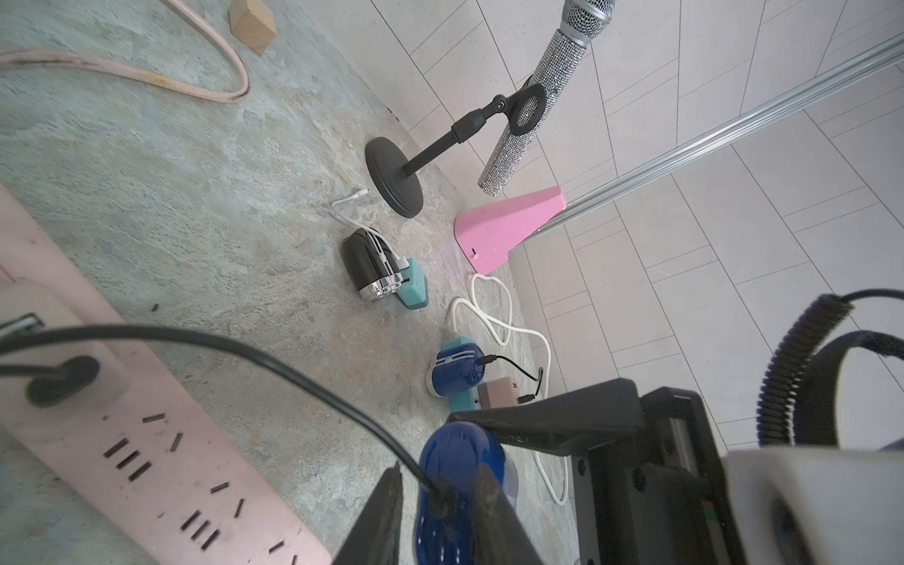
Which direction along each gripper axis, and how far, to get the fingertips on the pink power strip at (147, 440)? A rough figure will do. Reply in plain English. In the end effector's frame, the offset from the fingertips to the pink power strip at (147, 440) is 0.14 metres to the left, 0.03 metres down and 0.04 metres forward.
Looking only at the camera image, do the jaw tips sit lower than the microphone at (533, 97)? Yes.
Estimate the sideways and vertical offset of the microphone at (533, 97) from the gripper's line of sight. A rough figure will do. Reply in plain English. Slide 0.11 metres to the right and 0.12 metres up.
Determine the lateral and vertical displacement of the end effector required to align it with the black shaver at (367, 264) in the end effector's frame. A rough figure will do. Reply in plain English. The alignment correction needed for the black shaver at (367, 264) in the tool frame is 0.07 metres to the left and 0.03 metres down.
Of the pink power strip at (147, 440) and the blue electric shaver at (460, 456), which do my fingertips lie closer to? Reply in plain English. Nearer: the blue electric shaver
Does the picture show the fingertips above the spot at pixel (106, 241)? No.
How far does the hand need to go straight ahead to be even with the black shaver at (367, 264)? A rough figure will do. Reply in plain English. 0.23 metres forward.
